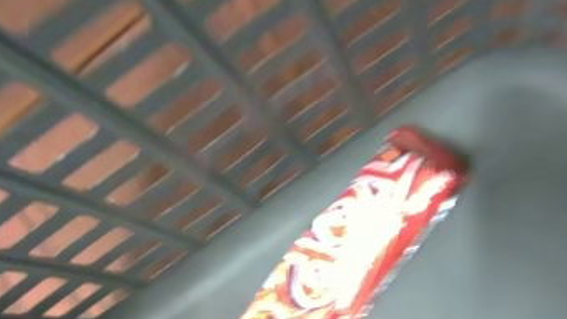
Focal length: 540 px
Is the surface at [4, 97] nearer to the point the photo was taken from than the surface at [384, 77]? Yes.
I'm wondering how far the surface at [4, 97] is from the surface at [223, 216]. About 13.6 cm.
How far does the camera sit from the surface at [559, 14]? About 23.7 cm.
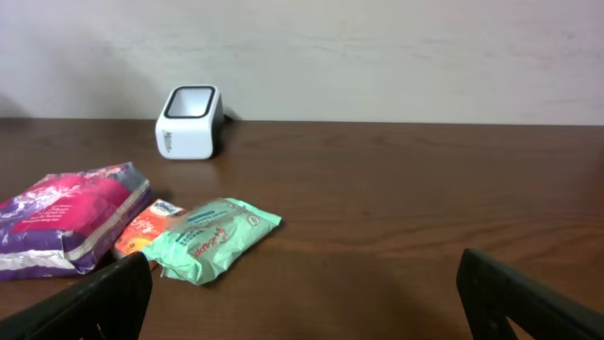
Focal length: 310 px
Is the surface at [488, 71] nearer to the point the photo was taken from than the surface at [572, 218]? No.
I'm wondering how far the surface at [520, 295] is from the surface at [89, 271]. About 31.6 cm.
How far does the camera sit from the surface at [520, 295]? About 7.1 cm.
